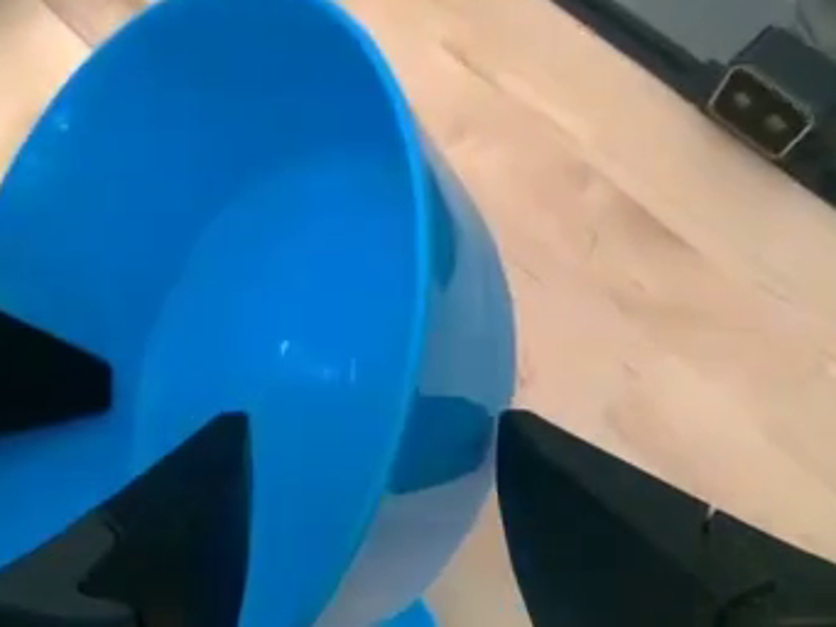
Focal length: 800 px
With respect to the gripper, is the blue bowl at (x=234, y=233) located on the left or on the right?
Left

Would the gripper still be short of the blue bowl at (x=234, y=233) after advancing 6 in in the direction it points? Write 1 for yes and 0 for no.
0

